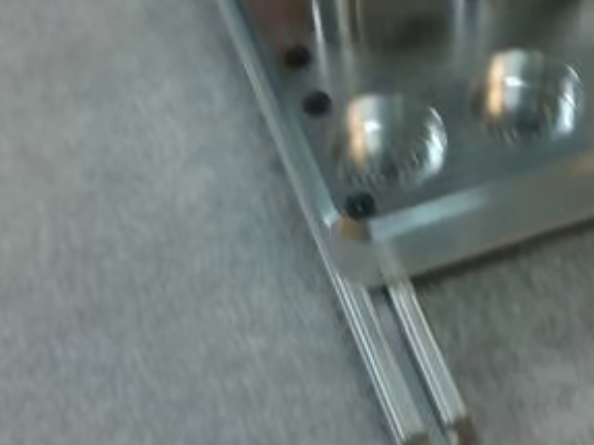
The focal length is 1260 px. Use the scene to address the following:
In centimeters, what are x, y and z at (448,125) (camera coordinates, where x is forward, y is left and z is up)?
(43.7, -5.2, 3.4)

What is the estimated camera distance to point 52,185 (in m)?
0.508

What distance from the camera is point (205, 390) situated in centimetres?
45.4

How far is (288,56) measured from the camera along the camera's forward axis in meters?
0.458

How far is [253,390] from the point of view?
0.452 meters

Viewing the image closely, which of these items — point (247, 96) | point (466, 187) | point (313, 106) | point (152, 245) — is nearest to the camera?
point (466, 187)

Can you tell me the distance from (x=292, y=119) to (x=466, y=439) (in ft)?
0.414

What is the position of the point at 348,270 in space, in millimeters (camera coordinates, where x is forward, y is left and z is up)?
(436, -18, -16)

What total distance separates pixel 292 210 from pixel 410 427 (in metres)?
0.113

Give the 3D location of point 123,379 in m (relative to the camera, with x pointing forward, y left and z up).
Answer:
(0.460, 0.062, -0.056)

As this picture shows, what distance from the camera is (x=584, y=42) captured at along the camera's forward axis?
17.70 inches

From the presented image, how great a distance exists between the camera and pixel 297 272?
0.477m

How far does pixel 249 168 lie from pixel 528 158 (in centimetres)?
12.3

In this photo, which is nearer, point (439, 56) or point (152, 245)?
point (439, 56)

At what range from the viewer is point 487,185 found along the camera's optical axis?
16.70 inches

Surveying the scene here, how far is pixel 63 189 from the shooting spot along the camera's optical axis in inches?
19.97

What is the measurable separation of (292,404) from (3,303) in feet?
0.379

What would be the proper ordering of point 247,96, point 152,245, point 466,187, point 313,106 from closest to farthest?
point 466,187, point 313,106, point 152,245, point 247,96

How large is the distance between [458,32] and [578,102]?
0.052 meters

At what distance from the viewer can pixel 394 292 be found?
17.37 inches

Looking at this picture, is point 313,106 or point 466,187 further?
point 313,106

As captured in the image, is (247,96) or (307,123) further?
(247,96)

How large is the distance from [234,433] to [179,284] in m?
0.065
